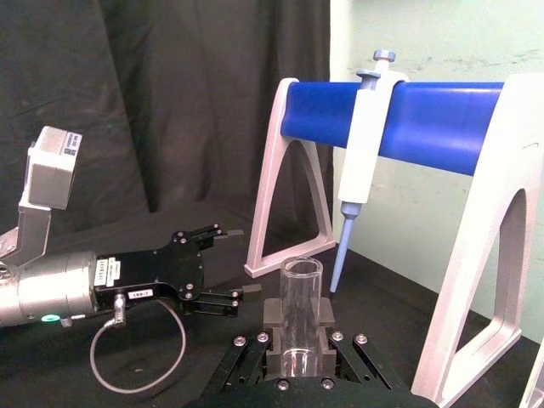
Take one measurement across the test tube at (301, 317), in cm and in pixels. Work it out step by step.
Real size ≈ 1.6 cm
Edges: (281, 317), (319, 317)
Size in the image = 319 - 281 = 38 px
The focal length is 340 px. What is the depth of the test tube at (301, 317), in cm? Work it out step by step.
Distance from the camera = focal length × real size / size in the image = 340 × 1.6 / 38 = 14.3 cm
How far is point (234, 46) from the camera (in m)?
0.72
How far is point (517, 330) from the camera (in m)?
0.35
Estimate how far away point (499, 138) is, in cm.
22.8
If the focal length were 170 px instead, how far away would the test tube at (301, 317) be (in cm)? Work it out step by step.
Distance from the camera = focal length × real size / size in the image = 170 × 1.6 / 38 = 7.2 cm
